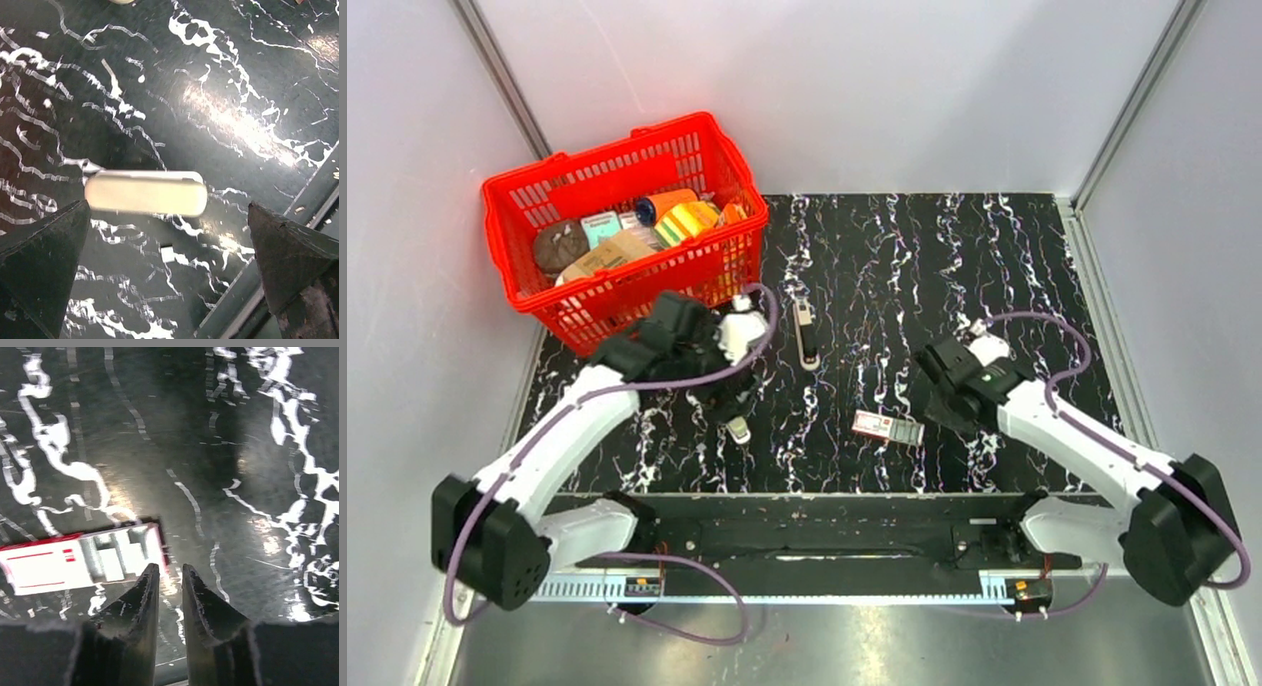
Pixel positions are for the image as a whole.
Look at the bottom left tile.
The real width of the red-and-white staple box at [80, 561] is roughly 4.0cm.
In real life, the red-and-white staple box at [80, 561] is about 12.4cm long.
Relative to the camera, the red-and-white staple box at [80, 561] sits at a depth of 21.7cm.
